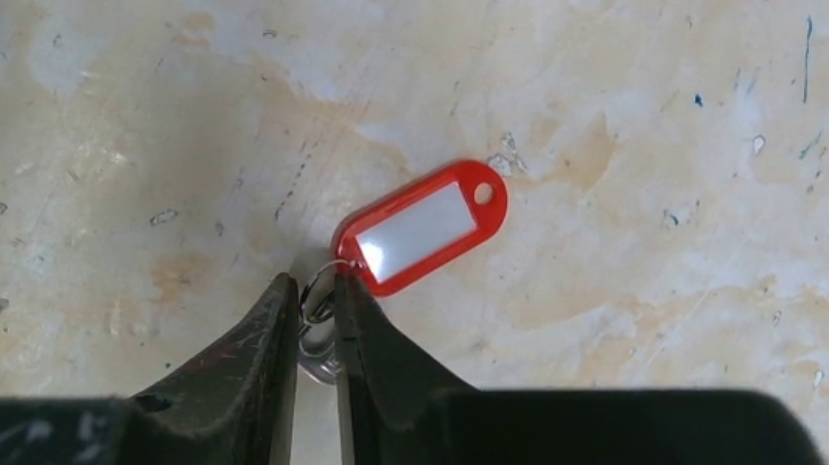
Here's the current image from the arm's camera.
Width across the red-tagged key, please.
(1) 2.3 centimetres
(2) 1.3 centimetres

1

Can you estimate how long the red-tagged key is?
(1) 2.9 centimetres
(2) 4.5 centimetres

2

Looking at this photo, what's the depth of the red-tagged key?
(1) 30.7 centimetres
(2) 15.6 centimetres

2

